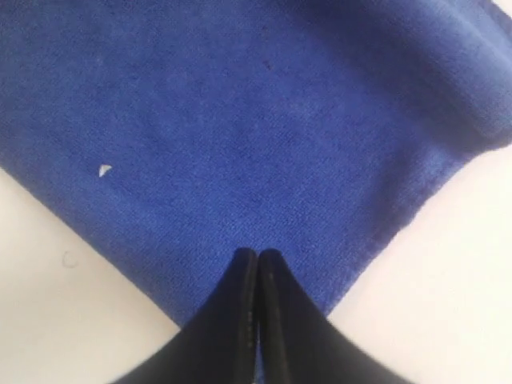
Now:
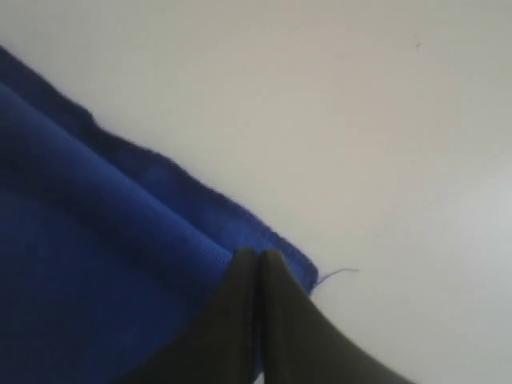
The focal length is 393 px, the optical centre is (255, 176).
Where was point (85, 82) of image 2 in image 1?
out of view
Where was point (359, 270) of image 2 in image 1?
out of view
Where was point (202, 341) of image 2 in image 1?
on the gripper
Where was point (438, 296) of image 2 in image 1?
out of view
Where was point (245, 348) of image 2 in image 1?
on the gripper
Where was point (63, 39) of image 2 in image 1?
out of view
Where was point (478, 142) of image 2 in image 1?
out of view
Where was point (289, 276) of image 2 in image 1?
on the gripper
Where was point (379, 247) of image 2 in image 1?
out of view
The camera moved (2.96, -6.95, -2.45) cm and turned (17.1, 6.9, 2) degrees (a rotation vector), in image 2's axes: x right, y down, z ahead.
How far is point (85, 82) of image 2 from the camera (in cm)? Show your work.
Same point in image 1: out of view, so can't triangulate
Depth by eye ≈ 21.5 cm
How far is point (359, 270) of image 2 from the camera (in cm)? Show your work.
Same point in image 1: out of view, so can't triangulate
Depth by eye ≈ 20.0 cm
